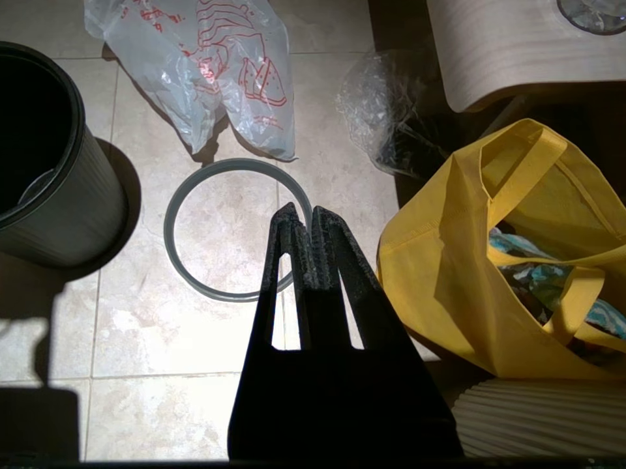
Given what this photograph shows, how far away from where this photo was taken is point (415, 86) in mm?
794

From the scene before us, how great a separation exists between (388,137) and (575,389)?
1.628 feet

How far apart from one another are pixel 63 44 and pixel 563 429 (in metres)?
0.947

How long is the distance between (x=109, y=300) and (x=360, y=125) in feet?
1.744

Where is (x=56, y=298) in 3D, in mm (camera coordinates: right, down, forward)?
(-409, 101, 635)

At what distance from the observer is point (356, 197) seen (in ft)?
2.436

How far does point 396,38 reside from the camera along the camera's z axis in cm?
86.9

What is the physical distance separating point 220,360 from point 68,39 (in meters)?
0.664

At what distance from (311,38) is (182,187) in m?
0.410

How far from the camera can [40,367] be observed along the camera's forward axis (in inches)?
23.81

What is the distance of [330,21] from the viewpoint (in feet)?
2.844

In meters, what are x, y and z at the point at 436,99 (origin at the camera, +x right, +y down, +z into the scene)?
(0.223, -0.247, 0.789)

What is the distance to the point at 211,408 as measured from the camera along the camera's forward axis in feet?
2.046

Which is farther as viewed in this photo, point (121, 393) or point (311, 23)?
point (311, 23)

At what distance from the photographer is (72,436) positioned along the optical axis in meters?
0.586

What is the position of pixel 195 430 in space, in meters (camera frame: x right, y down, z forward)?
(-0.175, 0.293, 0.612)

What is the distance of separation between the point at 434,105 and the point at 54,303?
73.2cm

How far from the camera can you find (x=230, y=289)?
26.47 inches

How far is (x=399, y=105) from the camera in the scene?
2.576 ft
